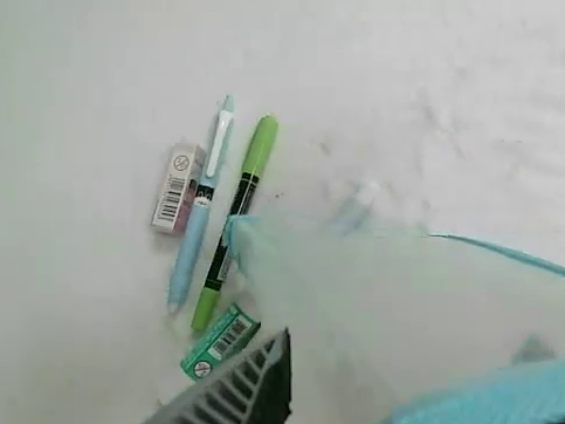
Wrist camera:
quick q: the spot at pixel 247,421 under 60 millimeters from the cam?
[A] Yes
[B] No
[B]
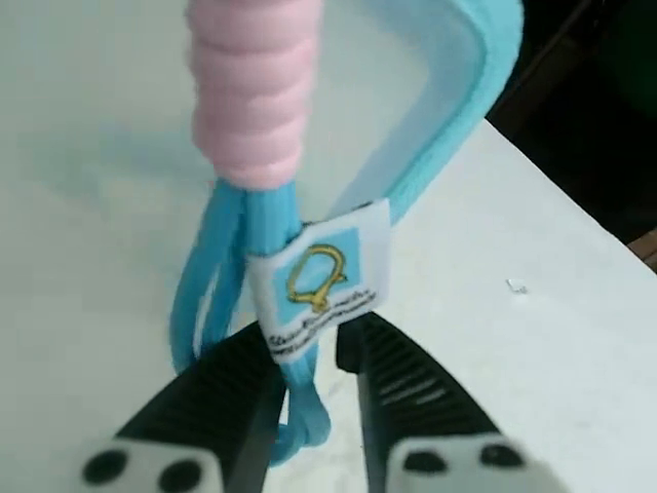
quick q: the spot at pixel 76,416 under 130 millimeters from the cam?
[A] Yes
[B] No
[B]
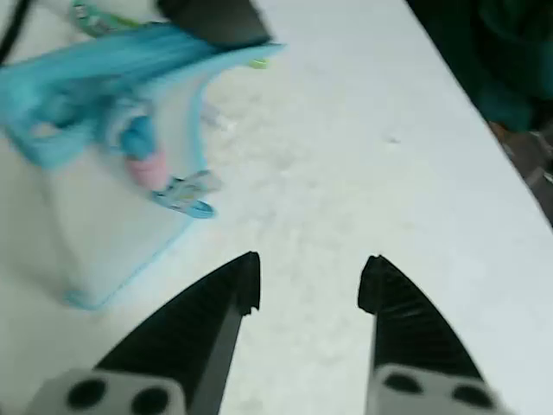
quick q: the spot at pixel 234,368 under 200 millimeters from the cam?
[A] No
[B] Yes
[A]
